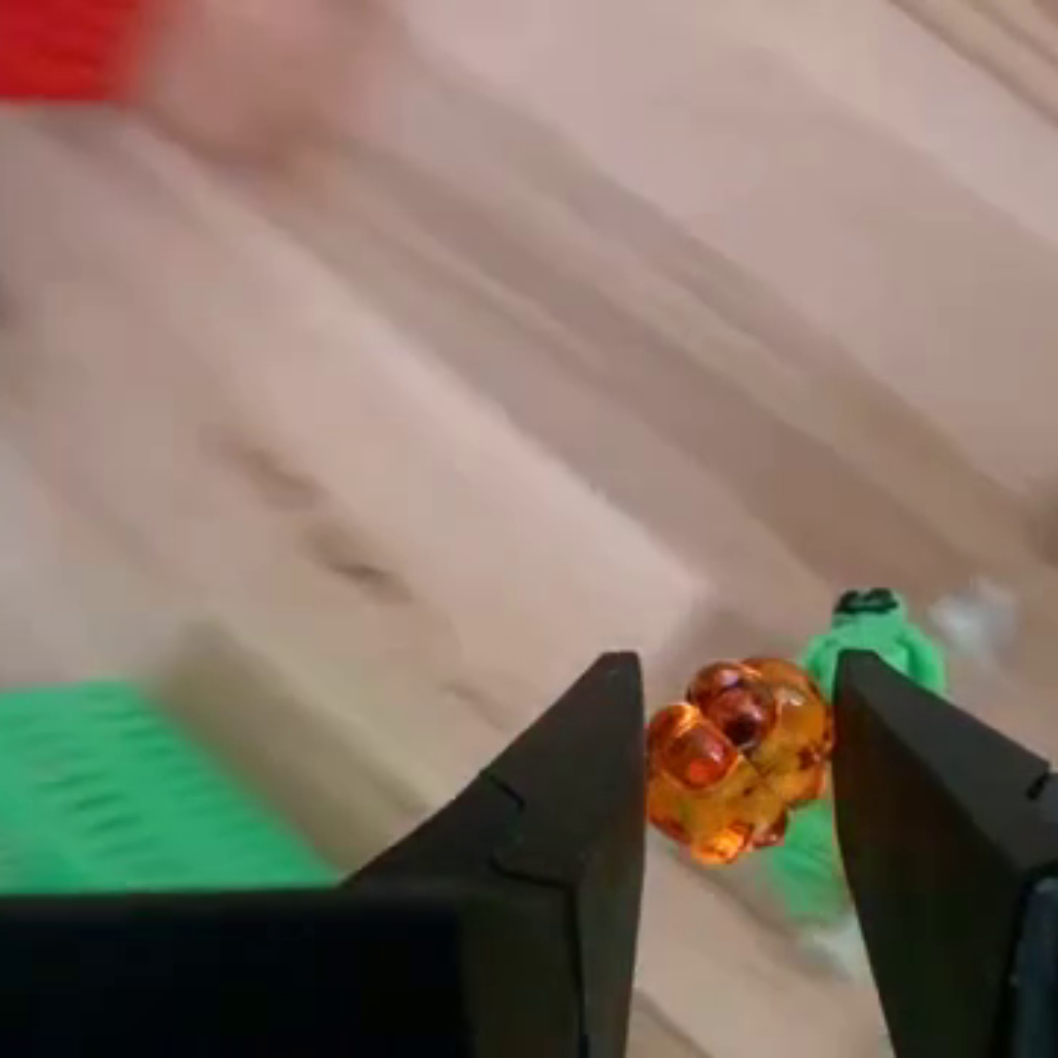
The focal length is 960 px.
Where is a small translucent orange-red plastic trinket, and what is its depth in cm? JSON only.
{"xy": [745, 736], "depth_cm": 10.2}
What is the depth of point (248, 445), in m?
0.226
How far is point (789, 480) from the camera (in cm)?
18.4
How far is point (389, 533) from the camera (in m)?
0.217
